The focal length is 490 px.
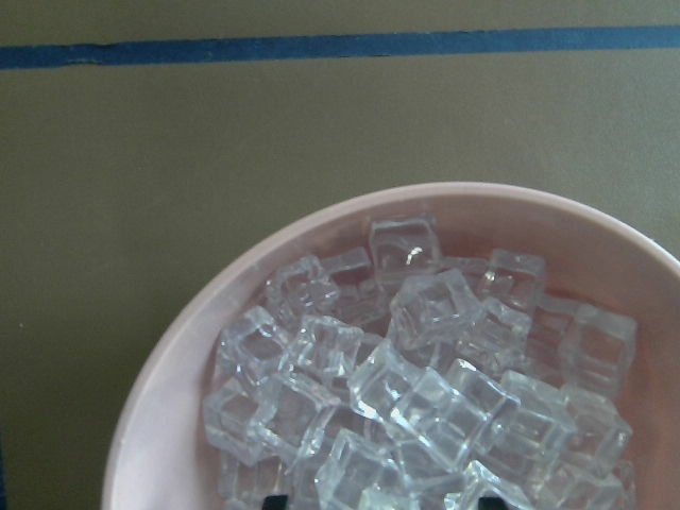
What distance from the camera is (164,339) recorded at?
0.134m

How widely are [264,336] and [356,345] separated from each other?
3.4cm

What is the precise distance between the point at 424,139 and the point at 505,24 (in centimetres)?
6.4

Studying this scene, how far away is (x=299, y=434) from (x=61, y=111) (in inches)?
6.92

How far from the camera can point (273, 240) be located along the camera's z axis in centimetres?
13.2

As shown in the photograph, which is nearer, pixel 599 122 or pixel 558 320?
pixel 558 320

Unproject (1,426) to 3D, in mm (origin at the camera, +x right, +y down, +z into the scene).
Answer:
(-162, 83, 233)

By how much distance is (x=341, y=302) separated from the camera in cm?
18.3

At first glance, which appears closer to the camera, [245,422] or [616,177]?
[245,422]

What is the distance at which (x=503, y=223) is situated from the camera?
16.2cm

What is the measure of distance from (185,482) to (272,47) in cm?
18.5

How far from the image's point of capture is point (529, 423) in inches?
6.96

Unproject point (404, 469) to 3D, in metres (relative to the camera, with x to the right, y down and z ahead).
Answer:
(0.023, 0.079, 0.179)

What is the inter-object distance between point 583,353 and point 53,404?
0.235m

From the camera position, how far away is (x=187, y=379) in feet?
0.555

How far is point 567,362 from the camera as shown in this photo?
182mm

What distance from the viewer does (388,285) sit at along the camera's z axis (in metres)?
0.180

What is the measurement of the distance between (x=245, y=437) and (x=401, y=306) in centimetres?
7.6

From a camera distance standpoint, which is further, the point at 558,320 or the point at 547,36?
the point at 547,36

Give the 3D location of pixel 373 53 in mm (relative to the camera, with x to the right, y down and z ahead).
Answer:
(15, -91, 224)

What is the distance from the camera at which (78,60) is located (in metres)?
0.219
